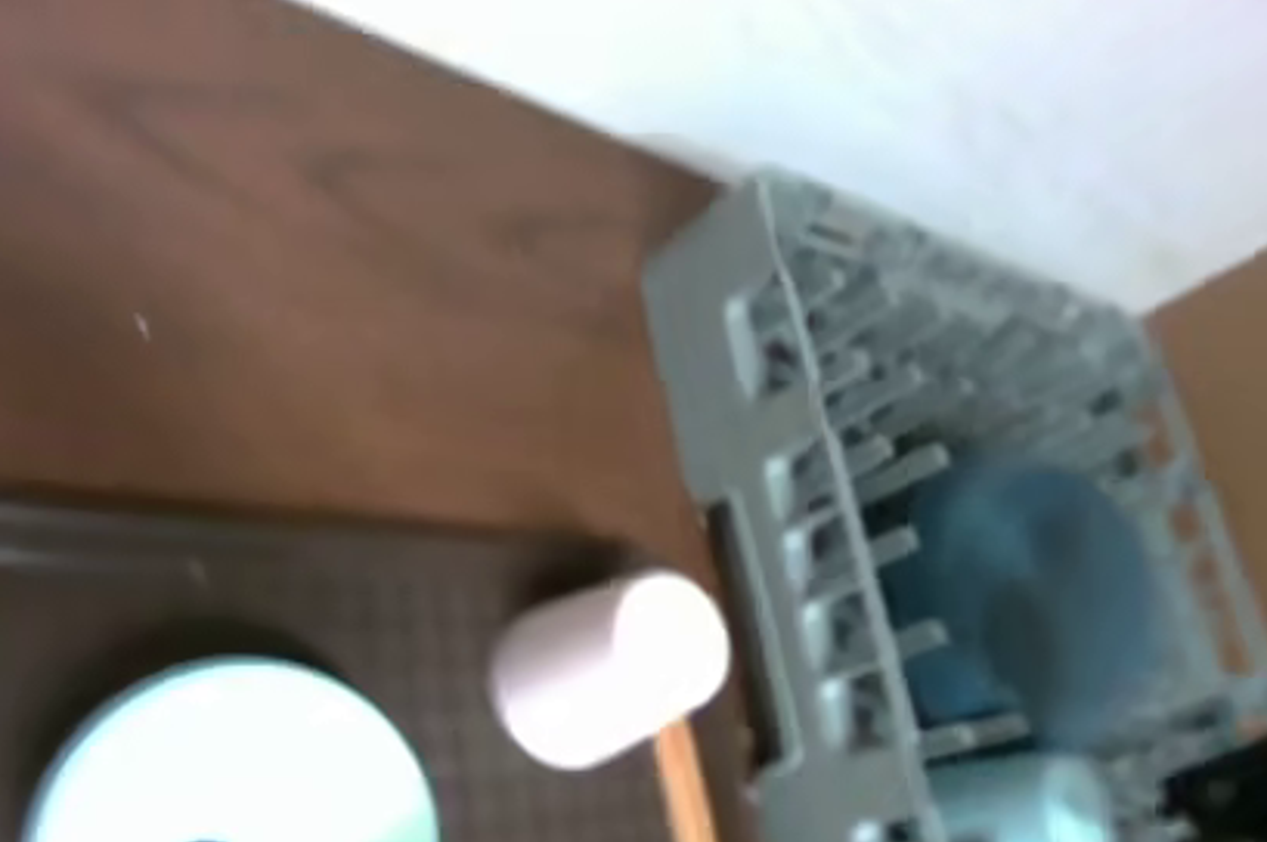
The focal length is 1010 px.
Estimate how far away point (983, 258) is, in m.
0.689
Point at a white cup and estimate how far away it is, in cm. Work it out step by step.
Position in the image: (608, 664)
Endpoints: (504, 717), (717, 611)
Size in the image = √((717 − 504)² + (717 − 611)²) = 238 px
Real size ≈ 10.3 cm
Depth = focal length × real size ÷ size in the image = 1010 × 10.3 ÷ 238 = 43.7 cm
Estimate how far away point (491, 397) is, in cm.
50.0
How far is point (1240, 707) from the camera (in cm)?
79.7
